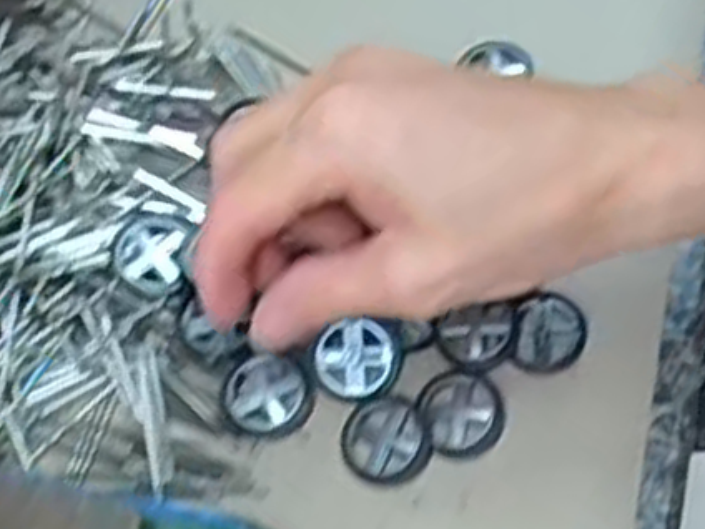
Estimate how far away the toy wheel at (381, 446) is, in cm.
33.7
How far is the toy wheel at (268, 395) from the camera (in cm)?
34.3
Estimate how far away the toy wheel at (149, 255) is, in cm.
35.6
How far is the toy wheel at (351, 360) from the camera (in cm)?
34.5
